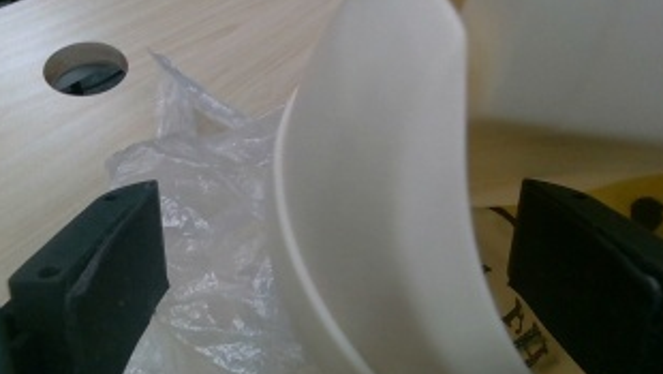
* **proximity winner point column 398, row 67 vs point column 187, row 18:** point column 398, row 67
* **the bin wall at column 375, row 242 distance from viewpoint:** 68 millimetres
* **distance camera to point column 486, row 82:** 62 millimetres
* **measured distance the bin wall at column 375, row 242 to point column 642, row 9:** 42 millimetres
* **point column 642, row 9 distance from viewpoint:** 52 millimetres
